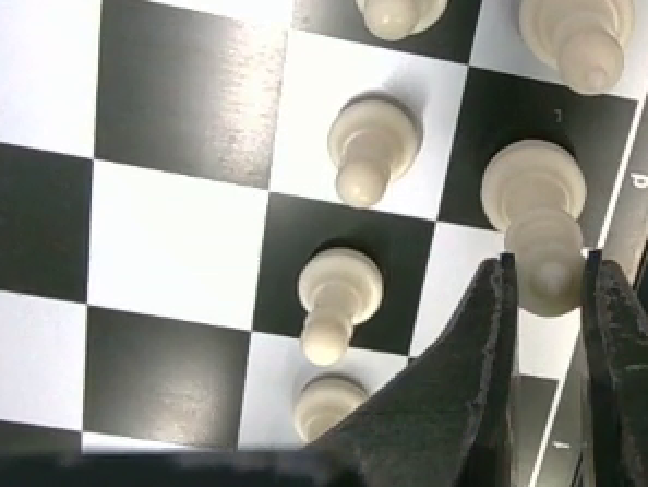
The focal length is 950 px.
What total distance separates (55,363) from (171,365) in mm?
23

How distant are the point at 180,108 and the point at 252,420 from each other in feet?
0.229

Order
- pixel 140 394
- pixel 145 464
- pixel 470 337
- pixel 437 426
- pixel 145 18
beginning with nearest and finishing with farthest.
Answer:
pixel 145 464 → pixel 437 426 → pixel 470 337 → pixel 145 18 → pixel 140 394

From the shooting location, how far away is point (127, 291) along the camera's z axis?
199 millimetres

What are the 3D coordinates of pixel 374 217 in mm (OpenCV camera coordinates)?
(10, -5, 183)

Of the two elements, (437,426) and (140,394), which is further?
(140,394)

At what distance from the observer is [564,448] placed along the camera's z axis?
0.077 meters

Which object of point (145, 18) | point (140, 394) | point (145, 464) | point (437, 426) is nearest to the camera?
point (145, 464)

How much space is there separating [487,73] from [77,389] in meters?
0.108

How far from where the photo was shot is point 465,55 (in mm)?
165

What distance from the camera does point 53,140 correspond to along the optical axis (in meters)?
0.186

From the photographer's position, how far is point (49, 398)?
21.4cm

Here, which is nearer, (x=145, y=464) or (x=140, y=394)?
(x=145, y=464)

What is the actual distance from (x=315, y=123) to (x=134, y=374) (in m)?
0.068

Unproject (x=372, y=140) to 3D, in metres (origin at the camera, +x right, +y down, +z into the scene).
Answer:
(0.009, -0.018, 0.164)

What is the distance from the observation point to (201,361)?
0.671 ft

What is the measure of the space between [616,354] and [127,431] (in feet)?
0.457

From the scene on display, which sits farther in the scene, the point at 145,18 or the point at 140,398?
the point at 140,398

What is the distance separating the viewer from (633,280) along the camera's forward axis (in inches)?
7.17

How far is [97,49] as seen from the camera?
17.6 centimetres

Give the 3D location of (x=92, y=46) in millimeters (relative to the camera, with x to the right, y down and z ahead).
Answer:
(-39, -34, 176)

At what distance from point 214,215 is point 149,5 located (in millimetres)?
41

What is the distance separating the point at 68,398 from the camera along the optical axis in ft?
0.701
